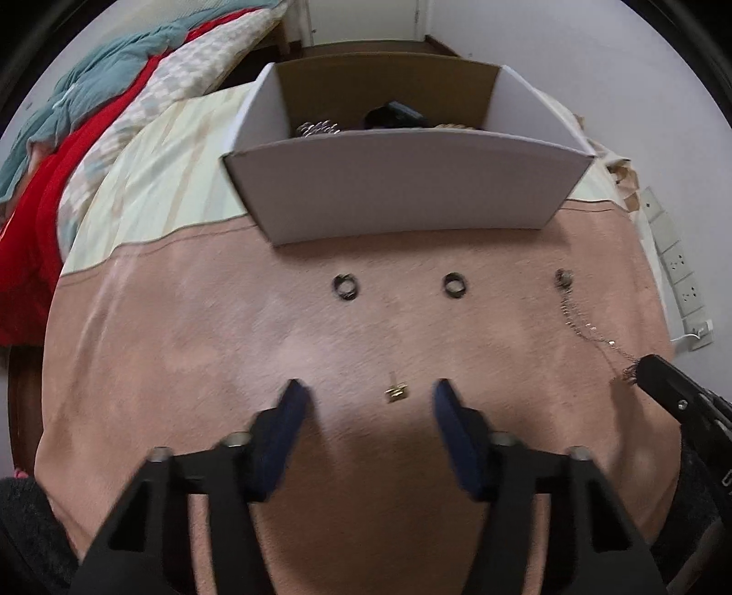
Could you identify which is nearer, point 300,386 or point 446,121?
point 300,386

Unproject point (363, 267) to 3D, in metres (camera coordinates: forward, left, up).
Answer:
(0.150, 0.003, 0.023)

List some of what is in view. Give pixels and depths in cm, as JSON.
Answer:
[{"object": "small gold earring", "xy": [396, 392], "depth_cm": 12.6}]

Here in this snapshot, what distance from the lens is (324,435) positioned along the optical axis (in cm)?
12.0

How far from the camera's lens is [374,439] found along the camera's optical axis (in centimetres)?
11.9

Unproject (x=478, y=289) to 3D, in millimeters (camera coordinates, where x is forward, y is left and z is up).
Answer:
(146, -61, 12)

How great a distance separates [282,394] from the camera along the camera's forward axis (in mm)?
105

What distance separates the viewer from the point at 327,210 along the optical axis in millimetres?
132

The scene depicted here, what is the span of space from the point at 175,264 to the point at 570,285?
0.849 ft

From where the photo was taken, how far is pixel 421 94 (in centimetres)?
16.9

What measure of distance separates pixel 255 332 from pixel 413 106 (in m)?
0.203

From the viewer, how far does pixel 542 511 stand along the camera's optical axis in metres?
0.100

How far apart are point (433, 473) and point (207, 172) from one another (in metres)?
0.262

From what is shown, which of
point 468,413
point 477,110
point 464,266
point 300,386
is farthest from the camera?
point 477,110

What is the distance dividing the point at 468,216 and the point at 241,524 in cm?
16.7

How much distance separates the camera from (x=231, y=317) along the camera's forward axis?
0.140 m

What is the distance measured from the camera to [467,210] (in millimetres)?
142

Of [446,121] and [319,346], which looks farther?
[446,121]
